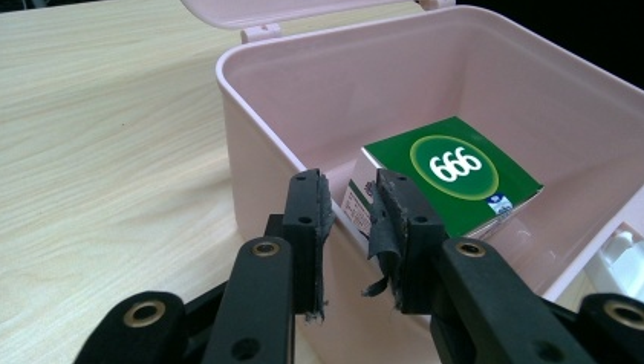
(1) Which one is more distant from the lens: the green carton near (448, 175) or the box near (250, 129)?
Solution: That's the green carton.
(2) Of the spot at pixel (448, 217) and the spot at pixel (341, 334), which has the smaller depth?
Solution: The spot at pixel (341, 334) is the nearer one.
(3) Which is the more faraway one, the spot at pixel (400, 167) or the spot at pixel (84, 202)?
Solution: The spot at pixel (84, 202) is farther.
